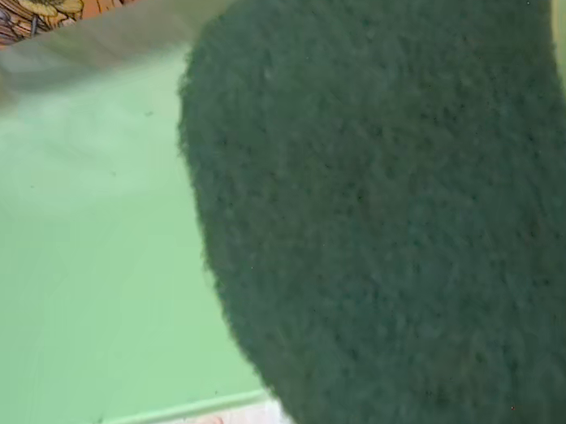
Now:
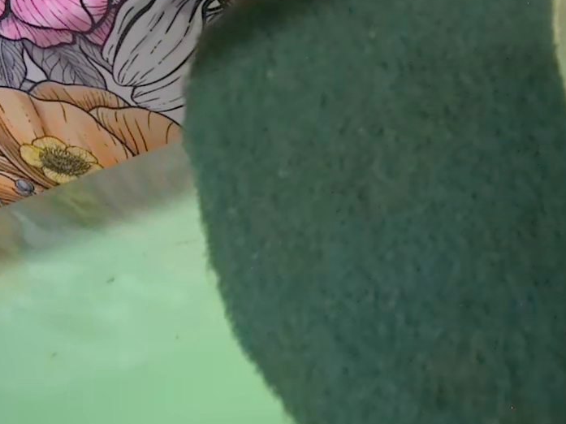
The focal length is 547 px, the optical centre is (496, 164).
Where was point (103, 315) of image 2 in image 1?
[150, 140]
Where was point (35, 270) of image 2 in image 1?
[72, 101]
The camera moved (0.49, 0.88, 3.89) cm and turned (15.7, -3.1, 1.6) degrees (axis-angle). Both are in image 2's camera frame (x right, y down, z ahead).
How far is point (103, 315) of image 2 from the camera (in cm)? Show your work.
Same point in image 1: (150, 140)
Lens distortion: small, but non-square pixels can throw off triangulation
Depth by eye ≈ 18.9 cm
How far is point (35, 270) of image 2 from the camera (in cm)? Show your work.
Same point in image 1: (72, 101)
Lens distortion: small, but non-square pixels can throw off triangulation
Depth by eye ≈ 22.1 cm
